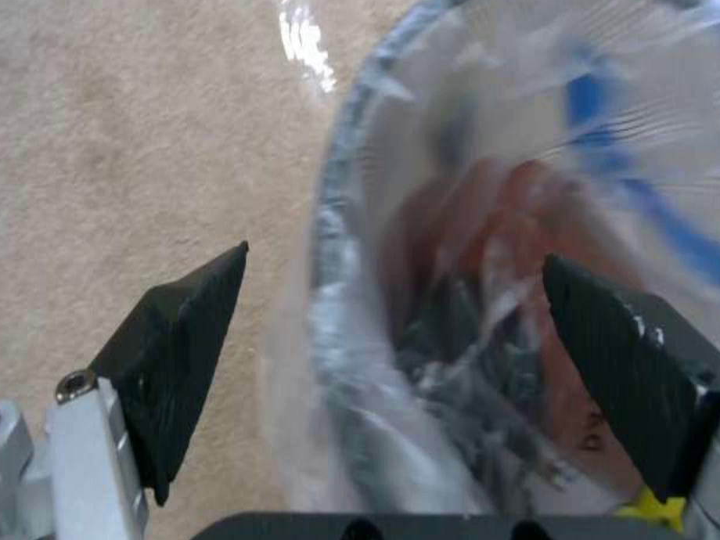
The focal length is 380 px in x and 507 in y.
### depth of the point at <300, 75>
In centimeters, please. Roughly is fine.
47cm.

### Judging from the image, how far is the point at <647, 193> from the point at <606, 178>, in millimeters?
21mm.

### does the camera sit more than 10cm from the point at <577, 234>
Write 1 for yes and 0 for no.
1

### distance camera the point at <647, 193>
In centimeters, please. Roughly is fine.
21cm.

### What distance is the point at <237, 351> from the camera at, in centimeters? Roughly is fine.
38cm.

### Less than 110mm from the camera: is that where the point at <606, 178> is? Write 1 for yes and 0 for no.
0

